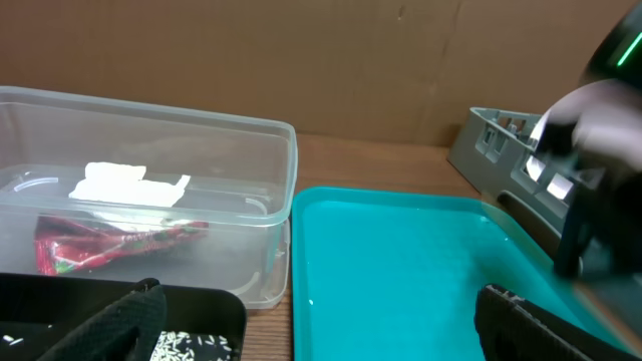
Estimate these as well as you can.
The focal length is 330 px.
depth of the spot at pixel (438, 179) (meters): 0.546
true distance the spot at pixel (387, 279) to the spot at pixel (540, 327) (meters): 0.270
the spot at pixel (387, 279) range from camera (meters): 0.329
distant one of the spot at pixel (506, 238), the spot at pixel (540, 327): spot at pixel (506, 238)
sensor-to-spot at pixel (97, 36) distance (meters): 0.503
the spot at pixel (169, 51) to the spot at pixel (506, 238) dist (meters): 0.575
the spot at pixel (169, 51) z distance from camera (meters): 0.525
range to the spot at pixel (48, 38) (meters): 0.498
